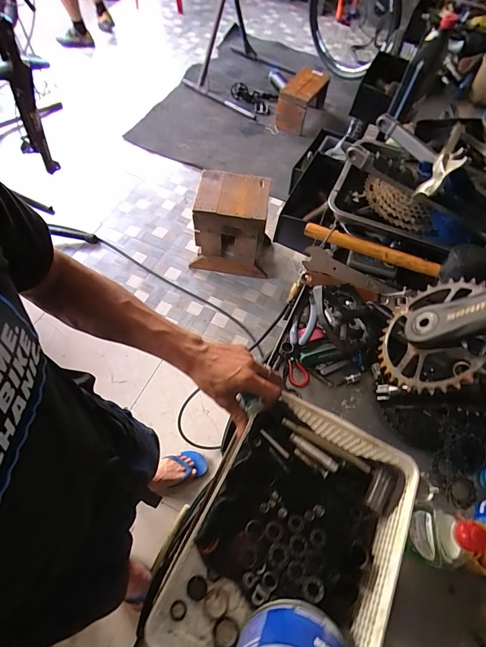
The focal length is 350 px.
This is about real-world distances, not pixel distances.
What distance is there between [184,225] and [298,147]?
0.94 m

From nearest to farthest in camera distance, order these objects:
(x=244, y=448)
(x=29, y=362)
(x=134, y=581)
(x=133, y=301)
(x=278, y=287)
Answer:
(x=29, y=362) < (x=133, y=301) < (x=244, y=448) < (x=134, y=581) < (x=278, y=287)

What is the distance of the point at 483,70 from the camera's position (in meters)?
1.00

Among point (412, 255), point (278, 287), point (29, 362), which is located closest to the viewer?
point (29, 362)

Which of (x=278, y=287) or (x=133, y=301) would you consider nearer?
(x=133, y=301)

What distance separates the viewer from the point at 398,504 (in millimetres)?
484

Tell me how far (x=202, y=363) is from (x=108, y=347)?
1086mm

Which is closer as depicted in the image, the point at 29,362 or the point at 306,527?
the point at 29,362

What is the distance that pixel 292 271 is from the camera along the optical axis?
181.0cm

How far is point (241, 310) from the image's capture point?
165.4 centimetres

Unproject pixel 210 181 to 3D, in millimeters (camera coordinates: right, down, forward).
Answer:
(-138, -600, 1482)

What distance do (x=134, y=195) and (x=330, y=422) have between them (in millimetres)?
1805

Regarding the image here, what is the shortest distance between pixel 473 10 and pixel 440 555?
1.72 metres

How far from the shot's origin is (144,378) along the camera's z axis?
1.45 m

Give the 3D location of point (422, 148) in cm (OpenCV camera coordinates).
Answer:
(37.4, -36.3, 72.8)

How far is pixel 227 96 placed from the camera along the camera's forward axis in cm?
244.4

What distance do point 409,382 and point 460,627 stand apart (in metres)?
0.38

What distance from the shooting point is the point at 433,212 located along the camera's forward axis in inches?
26.32

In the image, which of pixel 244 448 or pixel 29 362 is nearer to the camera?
pixel 29 362

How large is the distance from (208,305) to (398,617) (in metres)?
1.33

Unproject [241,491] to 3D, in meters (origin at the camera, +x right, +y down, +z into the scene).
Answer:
(-0.002, 0.251, 0.522)

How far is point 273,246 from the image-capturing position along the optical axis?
180.3cm

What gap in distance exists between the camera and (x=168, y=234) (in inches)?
72.98
